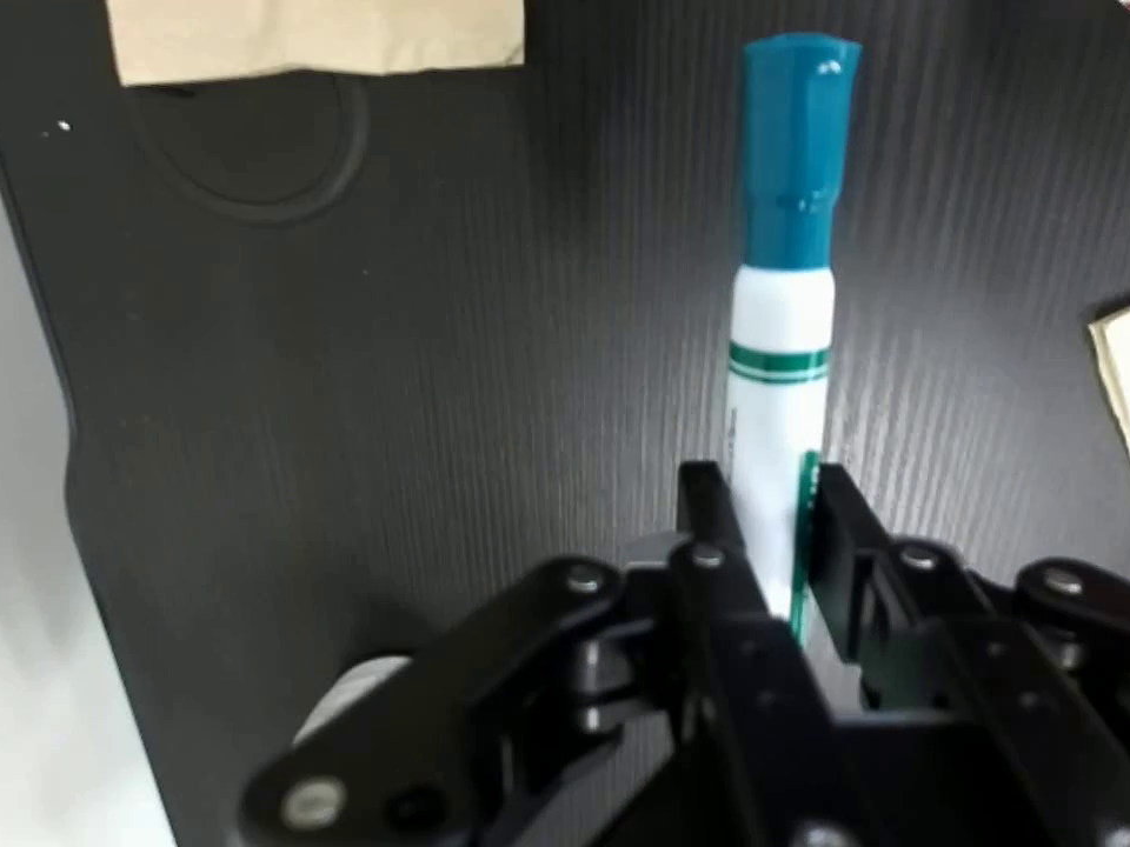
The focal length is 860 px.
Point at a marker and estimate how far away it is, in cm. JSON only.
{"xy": [798, 66], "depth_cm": 12.8}
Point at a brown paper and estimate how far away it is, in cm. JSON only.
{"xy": [186, 39], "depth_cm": 22.9}
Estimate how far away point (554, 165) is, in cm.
25.3
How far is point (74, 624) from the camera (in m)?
0.478
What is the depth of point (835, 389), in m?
0.286
